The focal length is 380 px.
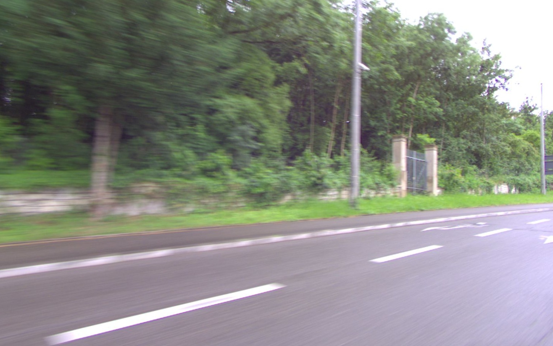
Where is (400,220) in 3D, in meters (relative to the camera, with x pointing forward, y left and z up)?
(14.45, -4.49, -1.69)

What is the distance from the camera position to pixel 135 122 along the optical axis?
1249 cm

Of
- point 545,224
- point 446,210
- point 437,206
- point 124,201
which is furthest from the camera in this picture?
point 437,206

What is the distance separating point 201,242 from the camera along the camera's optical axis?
28.2 feet

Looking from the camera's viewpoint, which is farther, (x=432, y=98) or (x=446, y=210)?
(x=432, y=98)

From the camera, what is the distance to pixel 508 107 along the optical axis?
127ft

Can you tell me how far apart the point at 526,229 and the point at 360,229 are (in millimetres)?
5489

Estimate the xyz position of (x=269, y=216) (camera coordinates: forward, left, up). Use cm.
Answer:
(1373, 27, -152)

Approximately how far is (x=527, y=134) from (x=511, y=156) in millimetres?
11374

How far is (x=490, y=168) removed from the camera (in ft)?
130

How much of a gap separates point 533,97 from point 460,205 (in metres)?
46.1

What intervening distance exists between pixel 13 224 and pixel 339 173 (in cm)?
1567

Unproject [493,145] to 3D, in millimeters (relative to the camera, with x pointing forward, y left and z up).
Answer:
(44020, -23459, 2871)

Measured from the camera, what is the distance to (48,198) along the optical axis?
9.93m

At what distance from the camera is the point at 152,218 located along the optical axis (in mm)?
11393

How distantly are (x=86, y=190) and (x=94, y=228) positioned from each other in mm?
1780

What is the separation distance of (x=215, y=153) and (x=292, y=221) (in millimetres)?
3855

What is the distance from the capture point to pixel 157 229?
1015 cm

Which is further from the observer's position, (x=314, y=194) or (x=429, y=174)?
(x=429, y=174)

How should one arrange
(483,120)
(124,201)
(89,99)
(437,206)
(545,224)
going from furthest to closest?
(483,120) > (437,206) > (545,224) > (124,201) > (89,99)

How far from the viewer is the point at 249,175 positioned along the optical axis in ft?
50.5

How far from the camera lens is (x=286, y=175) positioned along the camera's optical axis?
16.8 meters

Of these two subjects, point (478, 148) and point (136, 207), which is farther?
point (478, 148)
